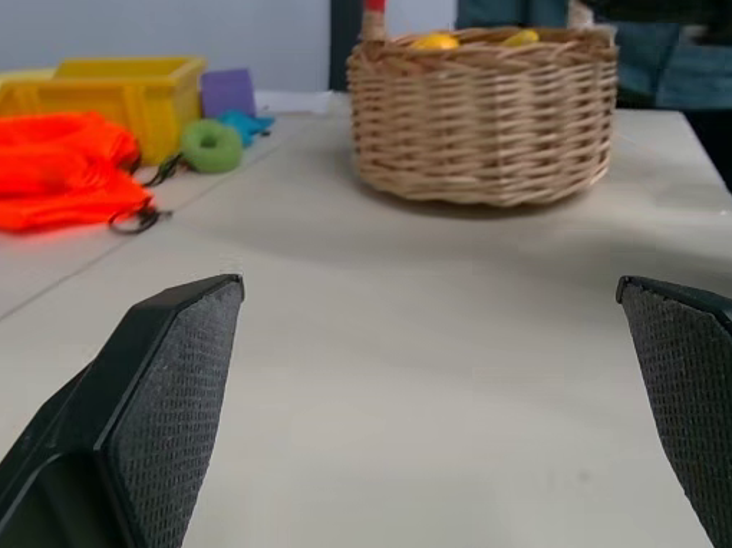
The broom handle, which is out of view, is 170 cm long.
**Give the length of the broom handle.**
The broom handle is 170 cm long.

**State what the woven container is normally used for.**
Holding or carrying things

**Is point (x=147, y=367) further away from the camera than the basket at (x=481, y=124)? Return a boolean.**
false

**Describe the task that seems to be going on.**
Unclear; perhaps picking up or sorting tabletop items

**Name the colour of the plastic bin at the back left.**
Yellow

